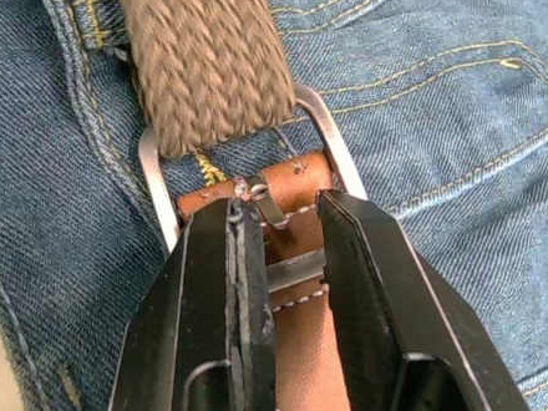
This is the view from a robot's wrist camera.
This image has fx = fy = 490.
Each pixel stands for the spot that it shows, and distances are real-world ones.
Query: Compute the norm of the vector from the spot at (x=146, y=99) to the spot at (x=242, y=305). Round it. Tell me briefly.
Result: About 2 inches, straight-line.
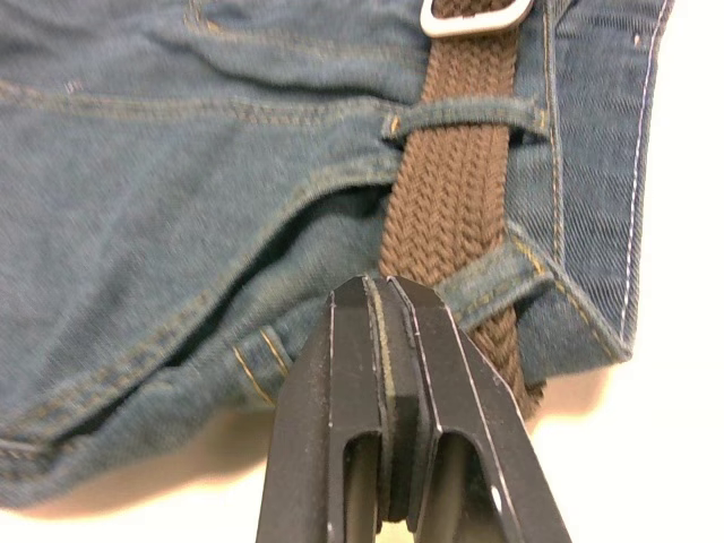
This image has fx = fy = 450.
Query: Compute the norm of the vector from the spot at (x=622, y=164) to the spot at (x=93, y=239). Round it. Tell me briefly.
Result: About 8 inches, straight-line.
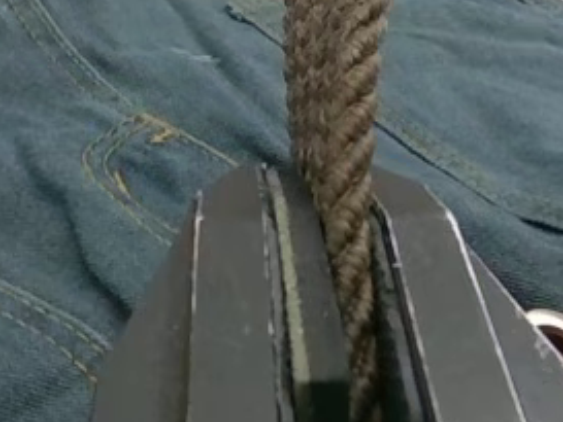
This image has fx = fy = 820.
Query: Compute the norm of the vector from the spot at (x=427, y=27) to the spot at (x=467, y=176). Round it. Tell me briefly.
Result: About 5 inches, straight-line.
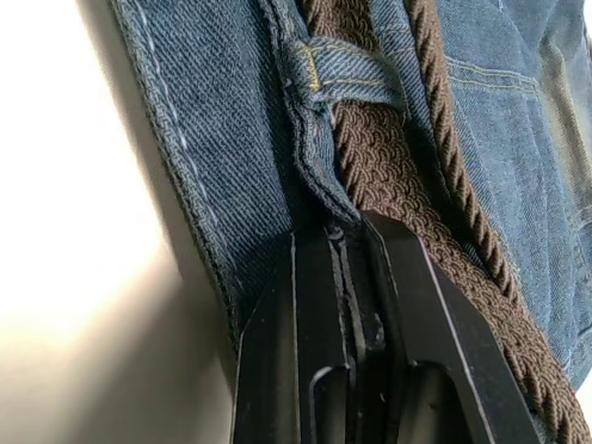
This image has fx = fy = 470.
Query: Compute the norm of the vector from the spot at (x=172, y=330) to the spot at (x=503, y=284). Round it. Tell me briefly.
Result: About 3 inches, straight-line.
